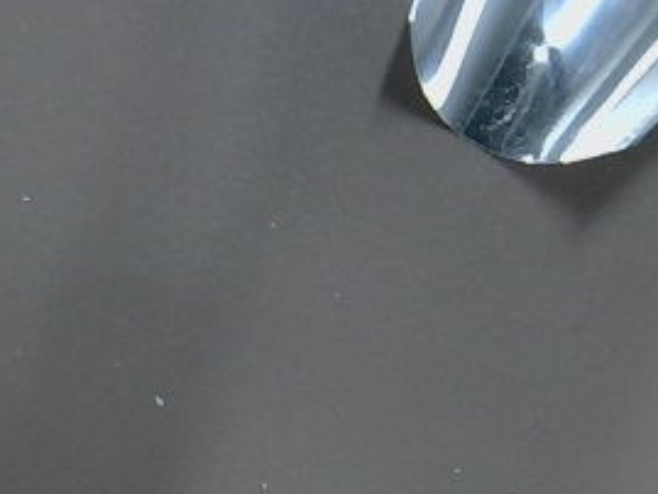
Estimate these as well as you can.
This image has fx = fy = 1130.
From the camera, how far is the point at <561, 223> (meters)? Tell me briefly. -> The distance from the camera to the point at <561, 223> is 0.31 m.
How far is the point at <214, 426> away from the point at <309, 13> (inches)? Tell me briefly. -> The distance of the point at <214, 426> from the point at <309, 13> is about 5 in.
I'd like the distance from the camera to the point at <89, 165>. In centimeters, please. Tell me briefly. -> The distance between the lens and the point at <89, 165> is 31 cm.
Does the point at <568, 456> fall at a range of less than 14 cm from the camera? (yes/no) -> No.
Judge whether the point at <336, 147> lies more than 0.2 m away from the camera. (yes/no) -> Yes.
